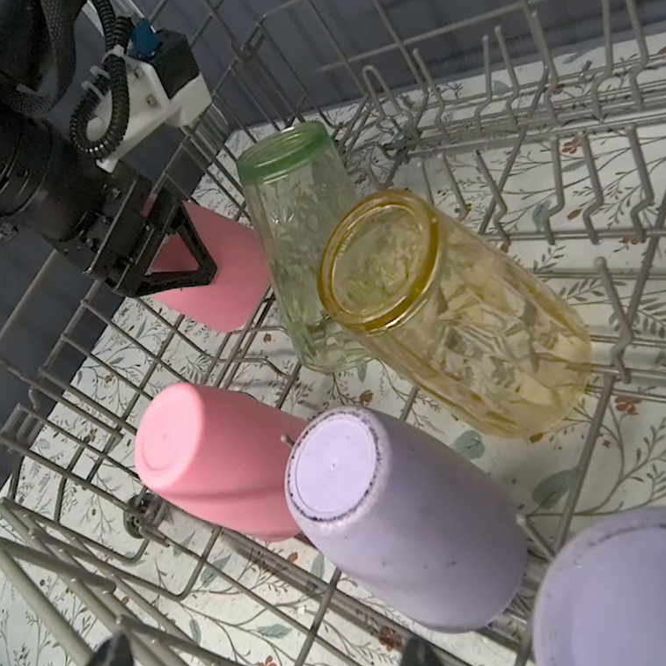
Which side of the image would the lilac cup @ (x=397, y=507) move toward on its way to the pink opaque plastic tumbler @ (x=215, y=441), the left or the right?
A. right
B. left
B
In terms of width, is the lilac cup smaller than 200 mm?
A. No
B. Yes
B
